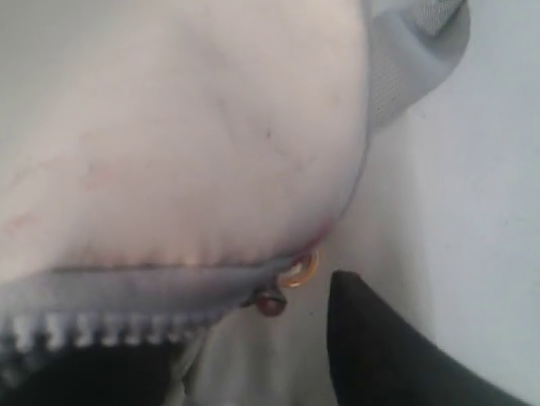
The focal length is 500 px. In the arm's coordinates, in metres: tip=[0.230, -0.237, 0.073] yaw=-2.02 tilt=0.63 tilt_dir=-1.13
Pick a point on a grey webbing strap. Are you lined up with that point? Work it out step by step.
Grey webbing strap: pixel (419, 42)
Where the gripper would land if lowered vertically: (176, 283)
Error right in the picture ≈ 0.108 m
Error up in the picture ≈ 0.102 m
Picture right, in the arm's axes = (cos(yaw), sin(yaw)) = (cos(-2.02), sin(-2.02)) = (-0.434, -0.901)
Picture up, in the arm's axes = (-sin(yaw), cos(yaw)) = (0.901, -0.434)
Move = error right · picture right + error up · picture up = 0.108 · (-0.434, -0.901) + 0.102 · (0.901, -0.434) = (0.045, -0.142) m
Goal = tip + move = (0.230, -0.237) + (0.045, -0.142) = (0.275, -0.379) m
Length of the move = √(0.045² + (-0.142)²) = 0.149 m
Lined up (within 0.02 m)? 0.149 ≥ 0.02, so no
